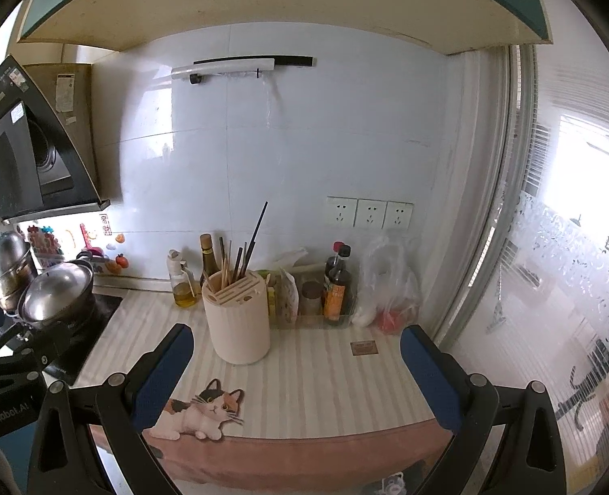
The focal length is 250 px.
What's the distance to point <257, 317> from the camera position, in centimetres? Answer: I'd estimate 52.7 centimetres.
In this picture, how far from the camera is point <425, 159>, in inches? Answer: Maybe 24.5 inches.
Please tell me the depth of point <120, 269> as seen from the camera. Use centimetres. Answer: Approximately 73.6 centimetres.
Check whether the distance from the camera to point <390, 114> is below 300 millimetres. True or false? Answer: False
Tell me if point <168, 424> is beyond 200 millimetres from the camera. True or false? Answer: True
